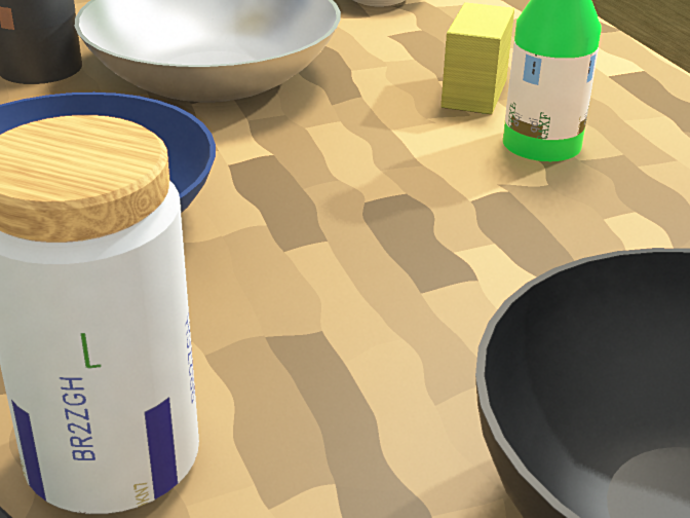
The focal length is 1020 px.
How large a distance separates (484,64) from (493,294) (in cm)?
21.2

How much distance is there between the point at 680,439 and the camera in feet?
1.39

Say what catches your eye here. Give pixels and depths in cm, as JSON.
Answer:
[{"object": "block", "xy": [476, 58], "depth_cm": 66.8}, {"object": "bowl", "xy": [206, 43], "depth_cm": 76.9}, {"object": "jar", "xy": [88, 308], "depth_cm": 32.9}]

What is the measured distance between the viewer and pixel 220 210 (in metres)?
0.58

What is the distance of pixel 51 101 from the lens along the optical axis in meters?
0.60

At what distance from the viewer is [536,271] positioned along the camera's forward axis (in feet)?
1.74

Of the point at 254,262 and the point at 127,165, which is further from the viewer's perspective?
the point at 254,262

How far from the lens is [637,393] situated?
0.43 meters

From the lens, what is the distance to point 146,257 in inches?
13.08

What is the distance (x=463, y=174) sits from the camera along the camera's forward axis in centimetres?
61.7

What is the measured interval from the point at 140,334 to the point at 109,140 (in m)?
0.07

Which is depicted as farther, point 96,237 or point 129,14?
point 129,14

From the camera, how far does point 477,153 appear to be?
64.0 centimetres

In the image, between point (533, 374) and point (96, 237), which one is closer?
point (96, 237)

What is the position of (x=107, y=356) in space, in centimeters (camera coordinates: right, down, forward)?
(-8.0, 3.3, 34.2)

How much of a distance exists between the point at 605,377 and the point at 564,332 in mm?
27

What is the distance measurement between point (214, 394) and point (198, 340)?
0.04m

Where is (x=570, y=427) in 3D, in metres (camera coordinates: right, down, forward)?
(0.091, 0.068, 0.416)
